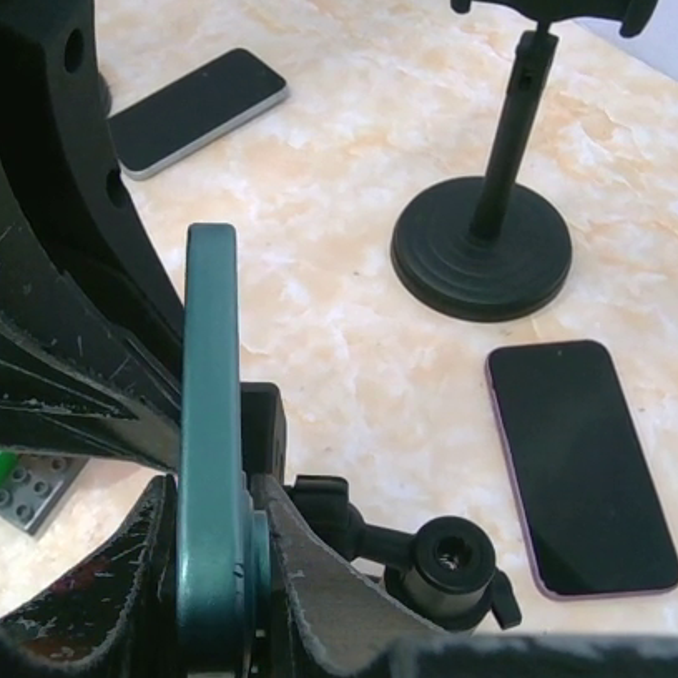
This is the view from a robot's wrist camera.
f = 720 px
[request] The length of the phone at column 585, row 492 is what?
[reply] 14.3 cm.
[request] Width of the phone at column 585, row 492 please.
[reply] 7.2 cm.
